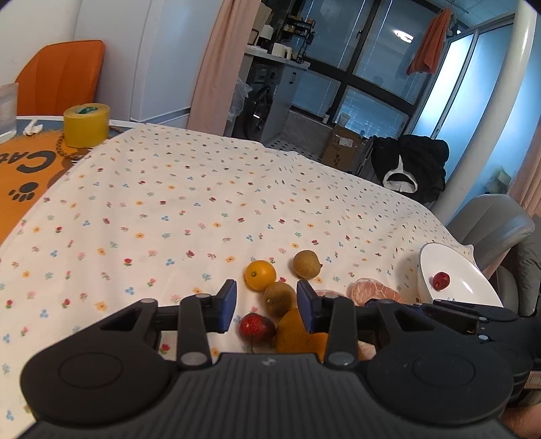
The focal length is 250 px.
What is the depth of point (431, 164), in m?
1.011
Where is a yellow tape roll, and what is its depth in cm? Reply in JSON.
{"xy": [85, 122], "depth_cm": 27.1}
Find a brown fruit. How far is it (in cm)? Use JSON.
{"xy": [279, 296], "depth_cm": 18.4}
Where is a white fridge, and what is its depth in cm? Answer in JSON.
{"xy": [156, 42], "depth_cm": 59.6}
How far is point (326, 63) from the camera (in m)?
2.250
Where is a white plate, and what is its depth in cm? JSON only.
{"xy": [468, 285], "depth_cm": 29.0}
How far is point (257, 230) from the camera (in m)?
0.265
